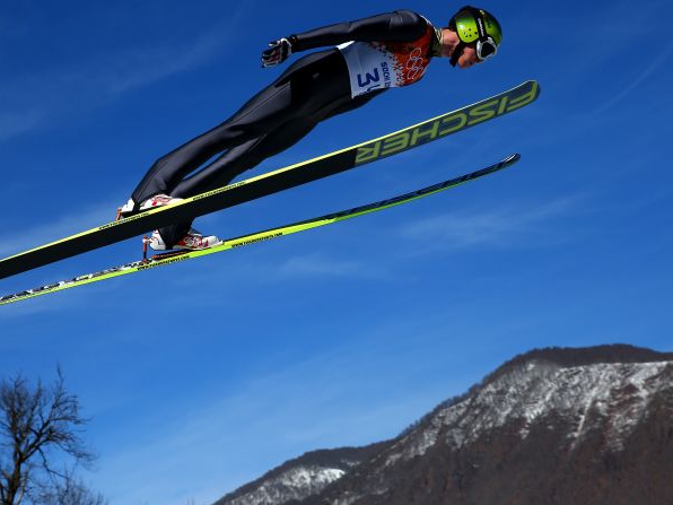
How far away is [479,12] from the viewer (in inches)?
302

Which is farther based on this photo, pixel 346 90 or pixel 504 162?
pixel 504 162

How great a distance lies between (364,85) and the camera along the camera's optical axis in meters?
7.52

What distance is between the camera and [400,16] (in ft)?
23.6

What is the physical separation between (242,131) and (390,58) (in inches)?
51.8

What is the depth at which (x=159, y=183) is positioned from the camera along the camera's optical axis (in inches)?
300

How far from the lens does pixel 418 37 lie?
736 cm

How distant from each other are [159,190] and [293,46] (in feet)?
6.09

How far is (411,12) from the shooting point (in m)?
7.28

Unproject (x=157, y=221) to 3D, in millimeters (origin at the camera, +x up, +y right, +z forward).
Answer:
(248, -1454, 7583)

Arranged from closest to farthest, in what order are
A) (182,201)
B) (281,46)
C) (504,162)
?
(281,46) → (182,201) → (504,162)

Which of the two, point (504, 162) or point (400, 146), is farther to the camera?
point (504, 162)

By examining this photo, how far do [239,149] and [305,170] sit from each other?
0.81 meters

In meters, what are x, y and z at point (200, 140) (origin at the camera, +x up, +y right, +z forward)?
(0.91, -1.11, 7.60)

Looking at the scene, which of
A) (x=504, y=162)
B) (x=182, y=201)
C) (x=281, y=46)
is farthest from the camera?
(x=504, y=162)

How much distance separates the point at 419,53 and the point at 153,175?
7.79ft

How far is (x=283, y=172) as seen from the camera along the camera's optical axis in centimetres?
743

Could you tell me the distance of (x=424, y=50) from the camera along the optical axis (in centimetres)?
754

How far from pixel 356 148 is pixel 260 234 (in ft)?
5.55

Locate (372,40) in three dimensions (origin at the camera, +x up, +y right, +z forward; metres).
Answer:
(1.60, 0.27, 7.11)

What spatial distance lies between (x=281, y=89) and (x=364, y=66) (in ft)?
2.23

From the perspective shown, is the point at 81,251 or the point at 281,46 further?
the point at 81,251

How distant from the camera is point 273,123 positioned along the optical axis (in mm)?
7545
